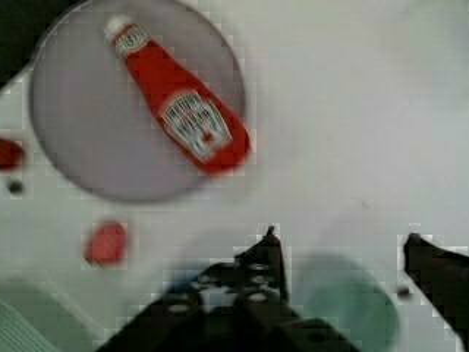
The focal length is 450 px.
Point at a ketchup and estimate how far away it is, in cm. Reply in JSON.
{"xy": [178, 110], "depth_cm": 49.7}
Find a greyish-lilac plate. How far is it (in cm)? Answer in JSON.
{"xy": [78, 125], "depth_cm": 52.9}
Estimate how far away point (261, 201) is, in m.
0.55
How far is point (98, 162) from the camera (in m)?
0.54
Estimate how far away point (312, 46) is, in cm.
54.8
